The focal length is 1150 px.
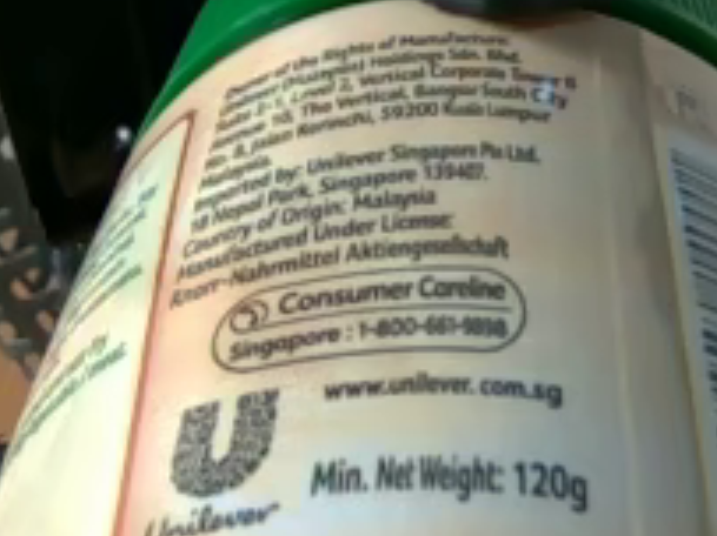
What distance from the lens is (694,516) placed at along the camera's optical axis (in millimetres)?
64

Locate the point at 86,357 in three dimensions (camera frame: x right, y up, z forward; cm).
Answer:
(-1.9, -0.6, 8.2)

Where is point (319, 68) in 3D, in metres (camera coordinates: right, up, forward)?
(-0.003, 0.015, 0.085)

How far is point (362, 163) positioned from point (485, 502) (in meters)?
0.025

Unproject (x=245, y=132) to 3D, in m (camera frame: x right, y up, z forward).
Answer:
(-0.008, 0.010, 0.084)

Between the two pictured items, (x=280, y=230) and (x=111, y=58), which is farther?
(x=111, y=58)

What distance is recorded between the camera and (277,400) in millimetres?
70

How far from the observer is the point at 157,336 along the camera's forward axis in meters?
0.077

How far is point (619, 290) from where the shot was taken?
7.3cm

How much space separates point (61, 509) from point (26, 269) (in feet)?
1.580

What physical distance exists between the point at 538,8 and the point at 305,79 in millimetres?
18

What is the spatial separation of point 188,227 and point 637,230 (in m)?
0.031

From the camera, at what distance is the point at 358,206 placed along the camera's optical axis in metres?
0.077

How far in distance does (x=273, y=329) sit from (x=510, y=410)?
1.6 centimetres

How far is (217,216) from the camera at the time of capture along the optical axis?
80 millimetres

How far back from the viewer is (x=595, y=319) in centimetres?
7.1

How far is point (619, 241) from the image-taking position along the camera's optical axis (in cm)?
7.5

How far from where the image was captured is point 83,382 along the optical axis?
0.262 ft

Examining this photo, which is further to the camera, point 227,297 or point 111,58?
point 111,58

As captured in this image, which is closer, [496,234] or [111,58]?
[496,234]
